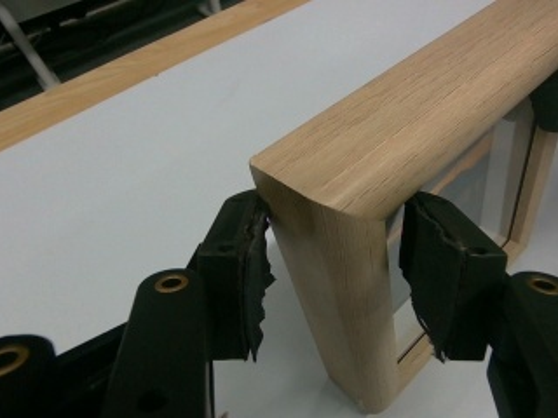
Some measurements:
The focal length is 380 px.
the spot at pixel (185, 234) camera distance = 8.9 inches
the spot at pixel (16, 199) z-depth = 10.2 inches
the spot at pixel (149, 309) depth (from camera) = 2.6 inches
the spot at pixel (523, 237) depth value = 7.1 inches
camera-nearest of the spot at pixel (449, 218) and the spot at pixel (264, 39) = The spot at pixel (449, 218)
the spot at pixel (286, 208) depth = 3.5 inches
